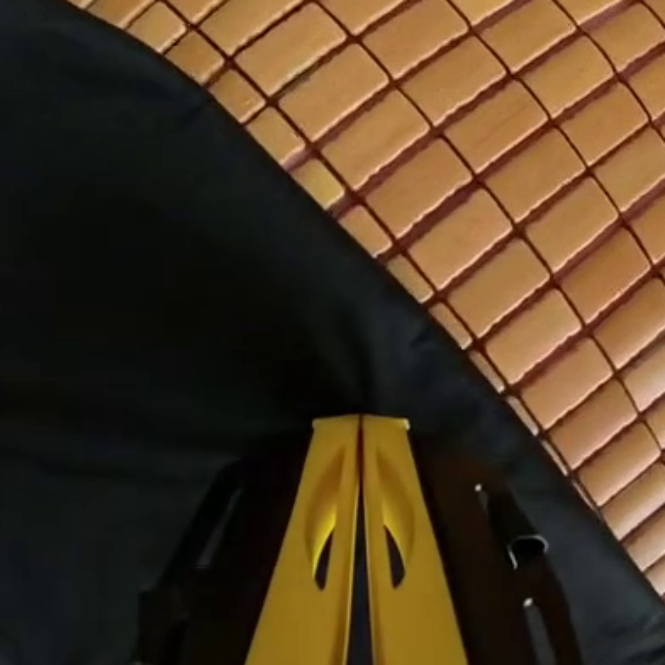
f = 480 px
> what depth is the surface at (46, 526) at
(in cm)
17.7 centimetres
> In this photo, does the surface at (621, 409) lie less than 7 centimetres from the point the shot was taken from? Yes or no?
no
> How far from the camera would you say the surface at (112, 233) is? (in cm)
16.9 centimetres
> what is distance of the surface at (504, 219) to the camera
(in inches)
6.8 inches
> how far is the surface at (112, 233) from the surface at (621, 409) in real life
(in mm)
214 millimetres
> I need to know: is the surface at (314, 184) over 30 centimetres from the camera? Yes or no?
no
